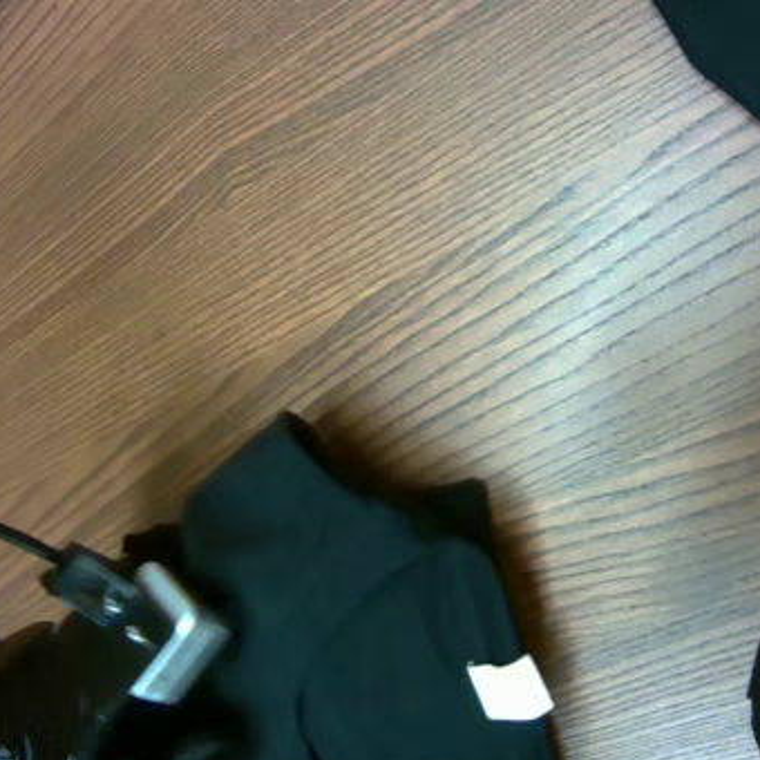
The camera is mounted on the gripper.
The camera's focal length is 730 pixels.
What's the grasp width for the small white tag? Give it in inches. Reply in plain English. 1.1 inches or so.
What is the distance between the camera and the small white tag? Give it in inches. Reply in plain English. Roughly 12.3 inches.
